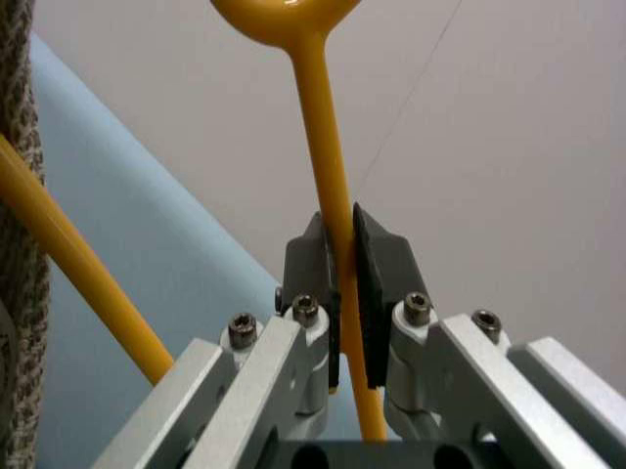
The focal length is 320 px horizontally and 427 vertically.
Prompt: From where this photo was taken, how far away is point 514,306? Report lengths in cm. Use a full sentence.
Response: Point 514,306 lies at roughly 58.5 cm from the camera.

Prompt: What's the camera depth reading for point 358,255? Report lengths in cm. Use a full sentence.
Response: Looking through the camera, point 358,255 is about 11.6 cm away.

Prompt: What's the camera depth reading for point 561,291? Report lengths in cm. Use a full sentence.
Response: Point 561,291 has a depth from the camera of 57.5 cm.

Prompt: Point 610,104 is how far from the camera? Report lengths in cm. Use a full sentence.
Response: The distance from the camera to point 610,104 comes out to 58.1 cm.

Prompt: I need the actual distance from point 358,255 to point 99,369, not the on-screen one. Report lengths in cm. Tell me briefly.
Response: Straight-line distance, point 358,255 to point 99,369: 56.5 cm.

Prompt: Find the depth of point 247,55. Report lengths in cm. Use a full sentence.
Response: Point 247,55 is at a depth of 69.0 cm.

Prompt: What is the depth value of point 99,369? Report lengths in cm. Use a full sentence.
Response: From the viewpoint of this photo, point 99,369 is 51.7 cm away.

